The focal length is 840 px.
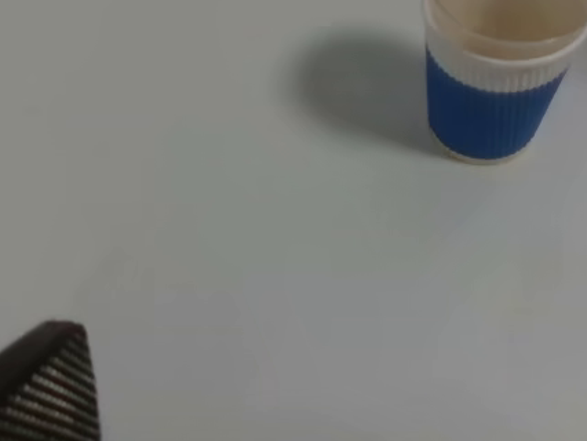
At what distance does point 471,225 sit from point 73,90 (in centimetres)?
14.0

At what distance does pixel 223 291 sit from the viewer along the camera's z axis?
245 mm

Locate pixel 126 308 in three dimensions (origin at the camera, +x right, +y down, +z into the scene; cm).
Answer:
(-4.8, 2.5, 24.4)

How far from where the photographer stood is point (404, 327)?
238mm

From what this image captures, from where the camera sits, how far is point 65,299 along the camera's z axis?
0.247 meters

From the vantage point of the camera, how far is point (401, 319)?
0.239 meters

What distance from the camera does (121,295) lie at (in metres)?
0.247

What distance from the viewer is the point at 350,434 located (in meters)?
0.223

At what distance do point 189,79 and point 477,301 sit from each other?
0.400ft

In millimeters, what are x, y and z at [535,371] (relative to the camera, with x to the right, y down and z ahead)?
(66, 41, 229)

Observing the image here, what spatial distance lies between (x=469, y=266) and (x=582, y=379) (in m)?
0.043

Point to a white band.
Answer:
[496, 72]

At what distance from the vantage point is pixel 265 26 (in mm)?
296

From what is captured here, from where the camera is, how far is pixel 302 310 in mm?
241

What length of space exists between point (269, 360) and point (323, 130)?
80 mm
